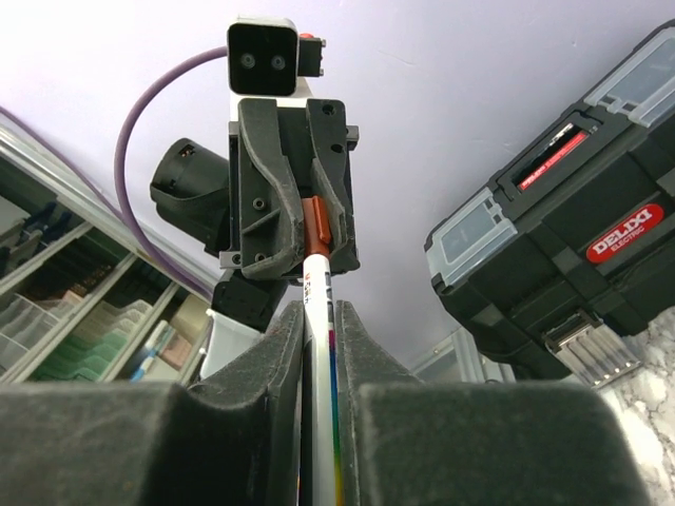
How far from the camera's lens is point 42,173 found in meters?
0.653

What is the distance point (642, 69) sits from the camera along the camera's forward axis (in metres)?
0.445

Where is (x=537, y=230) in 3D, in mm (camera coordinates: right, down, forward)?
(207, -26, 432)

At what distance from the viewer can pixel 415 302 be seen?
0.748m

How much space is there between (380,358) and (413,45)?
0.541 metres

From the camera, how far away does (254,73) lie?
9.89 inches

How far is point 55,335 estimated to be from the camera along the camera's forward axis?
197.1cm

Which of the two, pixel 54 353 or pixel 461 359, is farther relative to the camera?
pixel 54 353

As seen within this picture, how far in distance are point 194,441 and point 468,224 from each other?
0.542 metres

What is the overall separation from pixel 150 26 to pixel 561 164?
0.550 metres

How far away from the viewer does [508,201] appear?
19.73 inches

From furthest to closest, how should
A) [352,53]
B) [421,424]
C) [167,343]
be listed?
[167,343] → [352,53] → [421,424]

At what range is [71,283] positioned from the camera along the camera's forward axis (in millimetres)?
2222

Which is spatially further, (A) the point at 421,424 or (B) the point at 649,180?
(B) the point at 649,180

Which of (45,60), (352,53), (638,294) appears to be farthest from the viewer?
(45,60)

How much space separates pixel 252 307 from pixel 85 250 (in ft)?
8.255

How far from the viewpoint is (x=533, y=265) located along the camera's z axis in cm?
44.9

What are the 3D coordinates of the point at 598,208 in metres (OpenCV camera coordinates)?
(0.261, -0.048, 0.414)

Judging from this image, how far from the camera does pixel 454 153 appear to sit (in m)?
0.601

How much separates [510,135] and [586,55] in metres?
0.127

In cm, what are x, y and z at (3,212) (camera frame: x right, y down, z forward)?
(-207.0, -26.4, 251.5)

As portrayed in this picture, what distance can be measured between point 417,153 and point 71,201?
565mm

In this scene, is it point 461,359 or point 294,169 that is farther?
point 461,359
